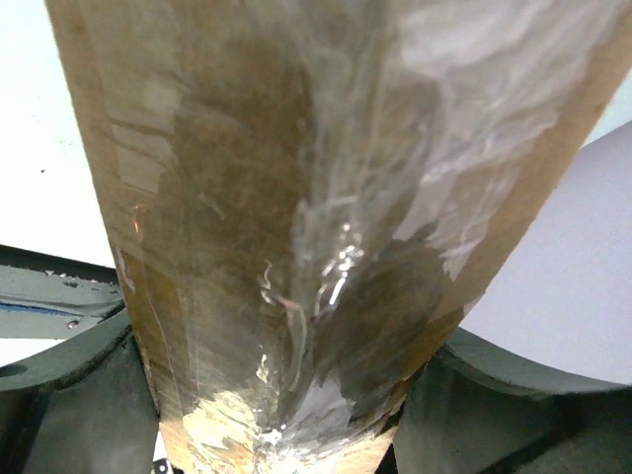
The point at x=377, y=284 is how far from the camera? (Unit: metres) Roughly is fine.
0.07 metres
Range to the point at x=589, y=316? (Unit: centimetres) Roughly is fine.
64 centimetres
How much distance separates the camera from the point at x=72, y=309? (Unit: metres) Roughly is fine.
0.40 metres
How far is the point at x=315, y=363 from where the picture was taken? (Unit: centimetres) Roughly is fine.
7 centimetres
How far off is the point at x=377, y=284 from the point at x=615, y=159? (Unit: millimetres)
758 millimetres
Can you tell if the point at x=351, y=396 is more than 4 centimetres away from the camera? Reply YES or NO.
YES
